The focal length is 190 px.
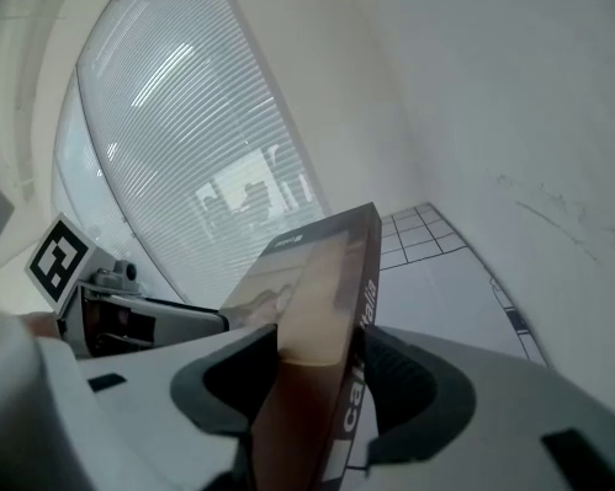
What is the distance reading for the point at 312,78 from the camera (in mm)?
362

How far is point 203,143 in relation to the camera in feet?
1.775

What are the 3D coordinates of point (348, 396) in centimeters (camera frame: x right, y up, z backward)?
(1.9, -7.4, -7.5)

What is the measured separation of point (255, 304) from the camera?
13.7cm

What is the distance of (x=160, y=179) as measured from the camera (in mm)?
650

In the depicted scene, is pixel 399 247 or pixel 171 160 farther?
pixel 171 160

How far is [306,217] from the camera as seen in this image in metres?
0.600

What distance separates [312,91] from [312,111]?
0.167 ft

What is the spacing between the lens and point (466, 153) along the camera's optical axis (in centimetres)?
19.0

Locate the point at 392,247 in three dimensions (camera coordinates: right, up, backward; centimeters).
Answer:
(18.0, -0.6, -37.1)

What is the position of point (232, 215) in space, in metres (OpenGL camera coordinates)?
(-0.280, 0.108, -0.663)

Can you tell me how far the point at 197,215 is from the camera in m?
0.702

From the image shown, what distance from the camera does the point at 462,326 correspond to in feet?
0.576

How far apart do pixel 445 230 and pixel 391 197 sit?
0.187 meters

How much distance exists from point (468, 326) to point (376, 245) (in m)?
0.179

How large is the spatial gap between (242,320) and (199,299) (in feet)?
3.511

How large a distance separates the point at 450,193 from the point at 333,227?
30.1 cm

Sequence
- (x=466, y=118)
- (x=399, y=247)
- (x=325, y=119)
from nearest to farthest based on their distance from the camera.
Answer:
(x=466, y=118), (x=399, y=247), (x=325, y=119)

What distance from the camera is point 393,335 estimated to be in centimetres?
7.3

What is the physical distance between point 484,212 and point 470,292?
0.115 meters

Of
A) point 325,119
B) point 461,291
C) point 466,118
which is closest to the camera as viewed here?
point 466,118

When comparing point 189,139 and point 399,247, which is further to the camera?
point 189,139

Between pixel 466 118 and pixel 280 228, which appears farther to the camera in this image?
pixel 280 228
